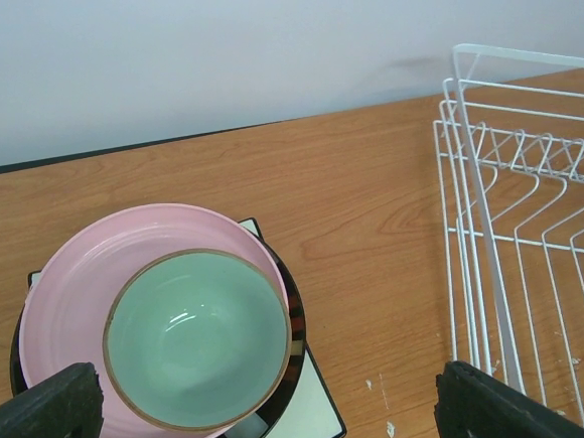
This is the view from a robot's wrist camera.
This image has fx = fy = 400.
In this image, is the pink plate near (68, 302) less than 0.13 metres from the tips of the fingers?
(a) Yes
(b) No
-> b
The mint-green bowl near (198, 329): still ahead of the fingertips after they advance 0.35 metres in the direction they face?
(a) No
(b) Yes
-> a
Estimate how far the mint-green bowl sits to the left or right of the gripper tips.
(a) left: 0.049 metres
(b) right: 0.049 metres
-> a
